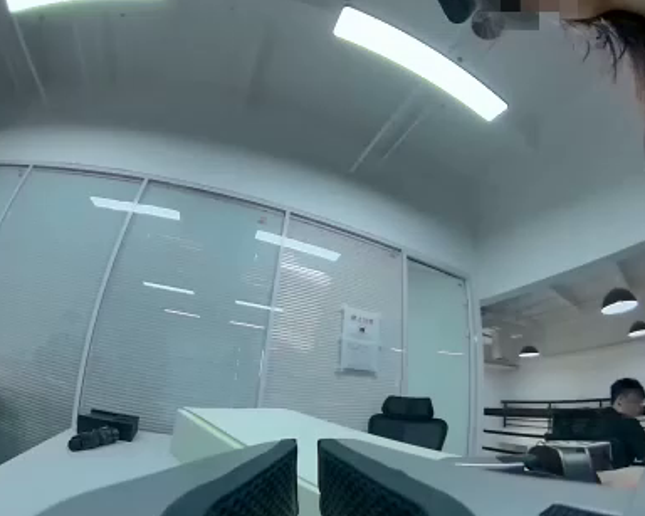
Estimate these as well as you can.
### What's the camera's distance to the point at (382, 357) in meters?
1.70 m

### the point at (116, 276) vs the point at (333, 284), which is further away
the point at (333, 284)

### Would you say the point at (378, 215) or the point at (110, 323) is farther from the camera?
the point at (378, 215)

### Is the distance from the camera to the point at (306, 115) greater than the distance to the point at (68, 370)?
yes

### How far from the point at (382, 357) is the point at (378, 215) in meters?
1.19 m

